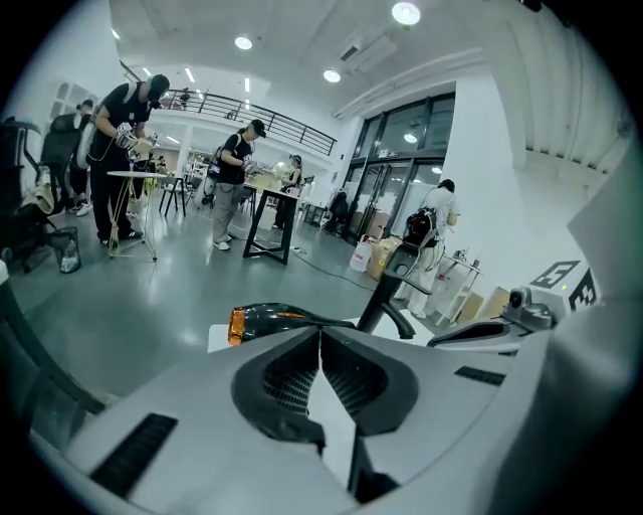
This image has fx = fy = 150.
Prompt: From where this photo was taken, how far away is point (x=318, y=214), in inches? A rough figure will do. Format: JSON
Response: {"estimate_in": 222}

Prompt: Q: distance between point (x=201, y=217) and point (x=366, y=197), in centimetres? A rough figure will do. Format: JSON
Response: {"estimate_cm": 404}

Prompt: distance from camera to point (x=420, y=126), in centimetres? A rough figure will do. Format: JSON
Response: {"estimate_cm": 270}

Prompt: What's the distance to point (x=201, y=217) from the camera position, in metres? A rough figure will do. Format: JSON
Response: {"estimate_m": 2.27}

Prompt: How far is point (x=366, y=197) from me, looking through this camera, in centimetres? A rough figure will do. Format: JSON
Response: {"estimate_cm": 409}

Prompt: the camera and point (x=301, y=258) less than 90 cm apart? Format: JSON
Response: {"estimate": false}

